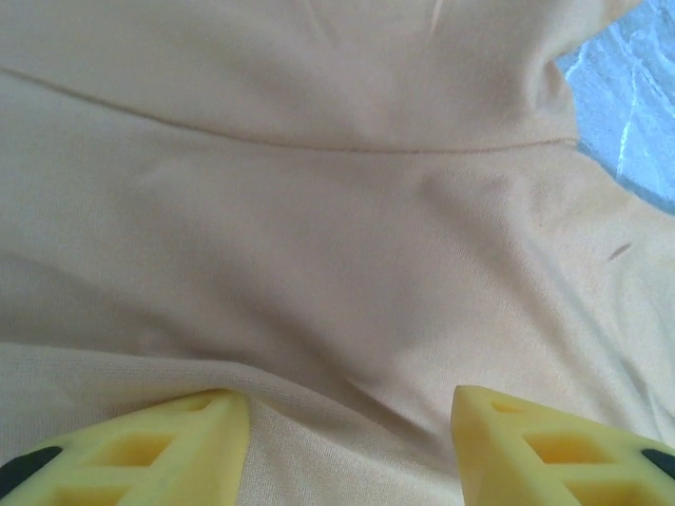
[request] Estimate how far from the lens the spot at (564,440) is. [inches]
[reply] 2.8
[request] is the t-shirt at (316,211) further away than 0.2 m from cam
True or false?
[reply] False.
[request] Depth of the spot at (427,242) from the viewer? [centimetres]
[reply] 10.9
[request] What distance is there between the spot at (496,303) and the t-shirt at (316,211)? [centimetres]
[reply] 5.8
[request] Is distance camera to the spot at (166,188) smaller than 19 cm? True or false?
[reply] True.
